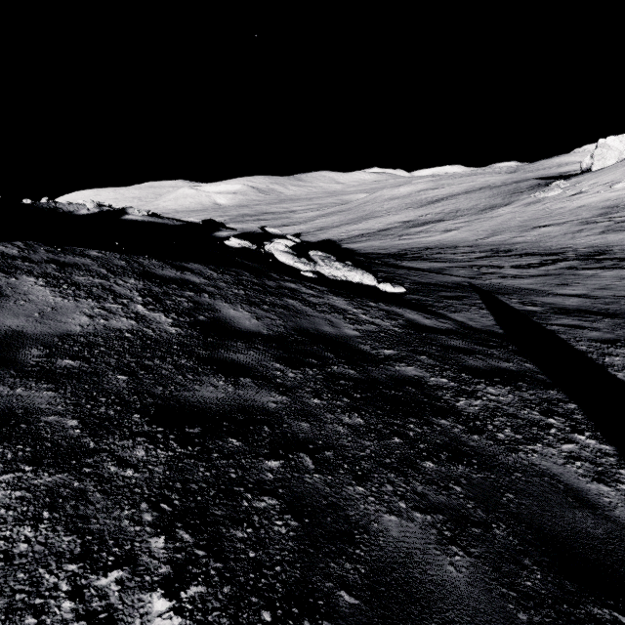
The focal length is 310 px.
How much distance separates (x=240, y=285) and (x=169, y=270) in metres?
1.49

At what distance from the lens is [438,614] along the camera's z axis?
1.64 metres

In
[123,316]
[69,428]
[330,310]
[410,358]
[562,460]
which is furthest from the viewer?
[330,310]

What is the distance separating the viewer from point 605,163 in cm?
3341

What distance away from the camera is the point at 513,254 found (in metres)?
18.7

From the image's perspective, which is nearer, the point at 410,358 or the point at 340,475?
the point at 340,475

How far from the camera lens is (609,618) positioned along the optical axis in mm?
1798

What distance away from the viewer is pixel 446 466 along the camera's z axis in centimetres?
280

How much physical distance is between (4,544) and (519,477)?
12.1 ft

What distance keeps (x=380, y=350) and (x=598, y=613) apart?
372cm

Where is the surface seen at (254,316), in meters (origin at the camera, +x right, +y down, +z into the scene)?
(-1.02, 0.08, 5.50)

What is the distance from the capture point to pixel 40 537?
162 centimetres

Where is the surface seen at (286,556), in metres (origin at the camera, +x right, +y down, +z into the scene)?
(-0.15, 1.38, 1.77)

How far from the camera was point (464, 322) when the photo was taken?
7.93 m

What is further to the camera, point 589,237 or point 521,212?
point 521,212

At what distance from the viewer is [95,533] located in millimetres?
1683

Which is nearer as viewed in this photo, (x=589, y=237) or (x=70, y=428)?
(x=70, y=428)

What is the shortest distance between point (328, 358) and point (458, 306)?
6288 millimetres

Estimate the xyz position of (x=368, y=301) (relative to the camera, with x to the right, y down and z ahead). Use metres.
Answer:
(1.43, -0.29, 7.97)

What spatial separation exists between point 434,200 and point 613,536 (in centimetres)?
5772

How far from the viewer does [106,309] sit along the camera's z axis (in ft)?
14.7

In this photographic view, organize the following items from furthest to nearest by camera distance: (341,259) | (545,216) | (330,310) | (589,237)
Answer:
(545,216) > (589,237) > (341,259) > (330,310)

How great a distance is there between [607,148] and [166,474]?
162ft
